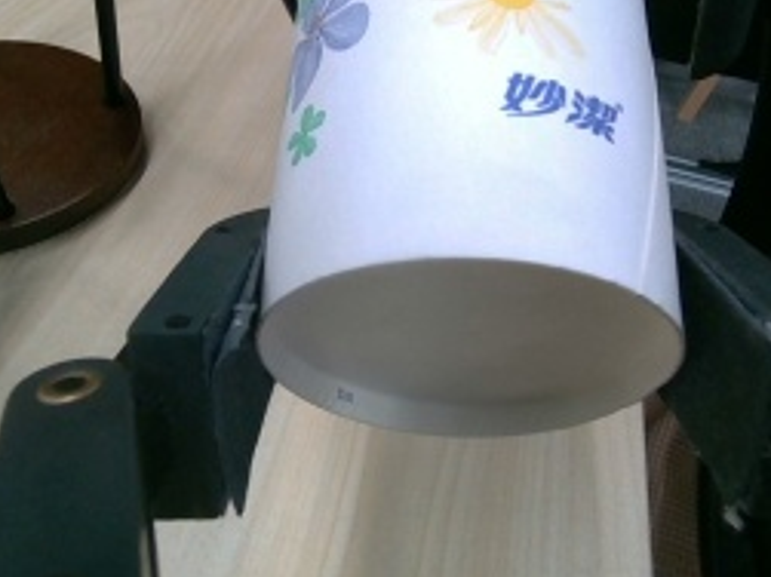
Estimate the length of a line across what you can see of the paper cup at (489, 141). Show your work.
Physical size ~ 4.3 cm
Endpoints: (284, 141), (661, 141)
Size in pixels = 661 - 284 = 377 px
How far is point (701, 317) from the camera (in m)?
0.075
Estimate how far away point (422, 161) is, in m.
0.065
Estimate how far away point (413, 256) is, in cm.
6.1
